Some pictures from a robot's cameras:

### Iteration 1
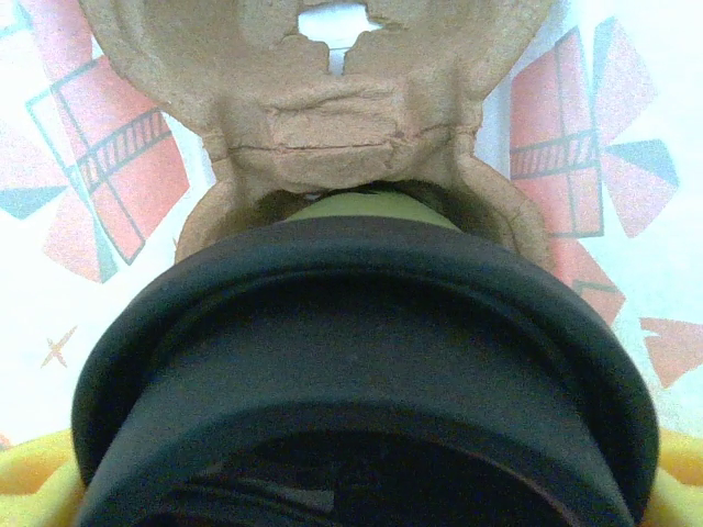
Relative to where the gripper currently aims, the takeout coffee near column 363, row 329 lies 1mm right and 38mm up.
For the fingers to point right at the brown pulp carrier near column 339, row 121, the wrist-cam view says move up.

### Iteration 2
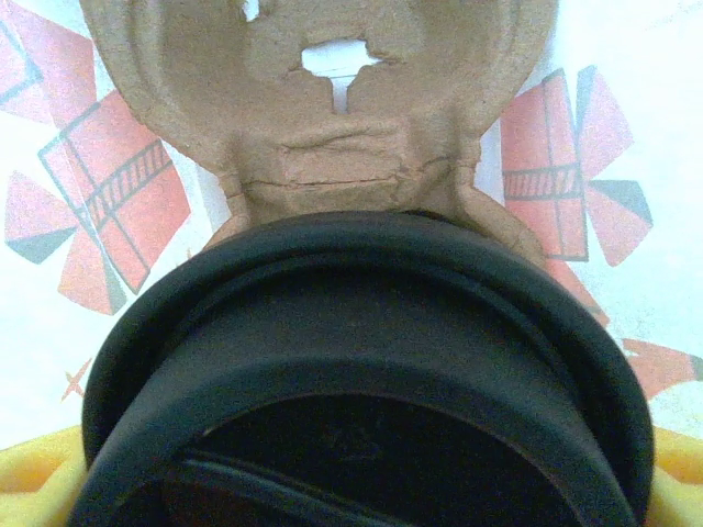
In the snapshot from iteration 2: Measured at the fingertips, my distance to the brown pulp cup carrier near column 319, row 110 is 88mm.
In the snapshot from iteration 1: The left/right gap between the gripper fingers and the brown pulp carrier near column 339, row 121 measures 4mm left.
